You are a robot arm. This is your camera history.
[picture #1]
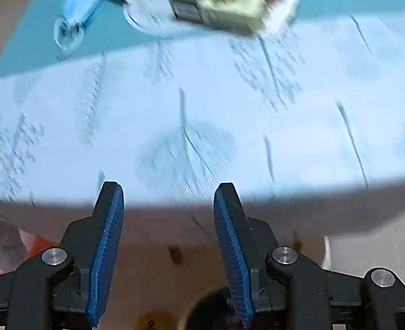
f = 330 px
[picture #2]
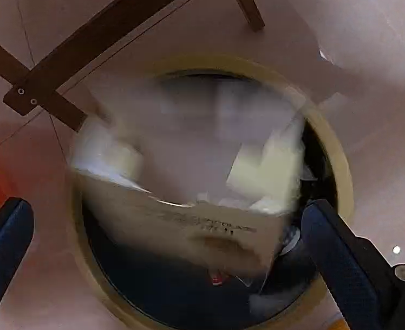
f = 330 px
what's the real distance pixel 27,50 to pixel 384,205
79.7 centimeters
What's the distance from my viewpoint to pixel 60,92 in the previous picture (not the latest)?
41.2 centimeters
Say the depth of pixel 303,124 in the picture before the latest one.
32.0 centimeters
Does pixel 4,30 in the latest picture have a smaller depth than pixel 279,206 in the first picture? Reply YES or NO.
NO
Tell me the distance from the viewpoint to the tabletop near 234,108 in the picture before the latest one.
34.5 centimeters
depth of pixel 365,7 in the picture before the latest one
37.4 centimeters
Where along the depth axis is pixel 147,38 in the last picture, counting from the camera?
55.9 centimeters
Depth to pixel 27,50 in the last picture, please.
68.3 centimeters
